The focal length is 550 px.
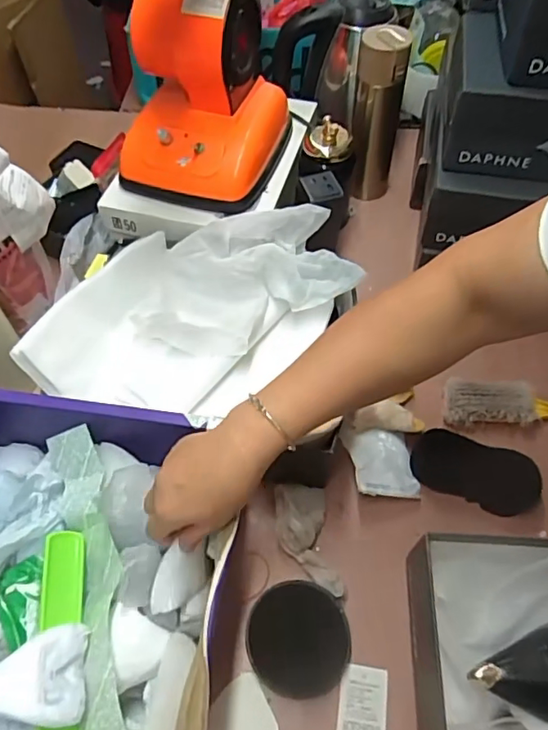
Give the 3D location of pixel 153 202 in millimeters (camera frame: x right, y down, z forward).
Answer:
(-153, -207, 691)

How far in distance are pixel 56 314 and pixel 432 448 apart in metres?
0.436

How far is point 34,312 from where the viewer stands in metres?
0.691

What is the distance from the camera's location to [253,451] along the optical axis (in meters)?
0.415

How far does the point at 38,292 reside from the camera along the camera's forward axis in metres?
0.680

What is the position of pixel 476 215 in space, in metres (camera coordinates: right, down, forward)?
(0.227, -0.169, 0.619)

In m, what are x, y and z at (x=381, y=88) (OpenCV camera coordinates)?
(0.139, -0.358, 0.702)

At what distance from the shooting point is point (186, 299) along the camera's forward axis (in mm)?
634

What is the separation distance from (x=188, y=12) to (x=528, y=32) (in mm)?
347

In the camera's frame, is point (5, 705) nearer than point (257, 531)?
Yes

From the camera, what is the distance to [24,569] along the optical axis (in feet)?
1.663

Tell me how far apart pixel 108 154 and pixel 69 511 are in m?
0.465

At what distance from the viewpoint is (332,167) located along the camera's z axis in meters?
0.720

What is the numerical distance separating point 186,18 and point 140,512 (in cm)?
52.3

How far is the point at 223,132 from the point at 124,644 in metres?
0.559

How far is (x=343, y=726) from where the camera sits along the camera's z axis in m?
0.499

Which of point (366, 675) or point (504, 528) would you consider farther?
point (504, 528)

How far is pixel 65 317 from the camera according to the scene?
23.35 inches

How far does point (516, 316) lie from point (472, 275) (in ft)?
0.141

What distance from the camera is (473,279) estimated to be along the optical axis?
38.9 cm

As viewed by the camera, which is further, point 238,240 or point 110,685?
point 238,240

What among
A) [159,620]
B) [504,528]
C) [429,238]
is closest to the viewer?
[159,620]

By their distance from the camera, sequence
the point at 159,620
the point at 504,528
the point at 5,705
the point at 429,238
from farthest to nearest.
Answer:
1. the point at 429,238
2. the point at 504,528
3. the point at 159,620
4. the point at 5,705
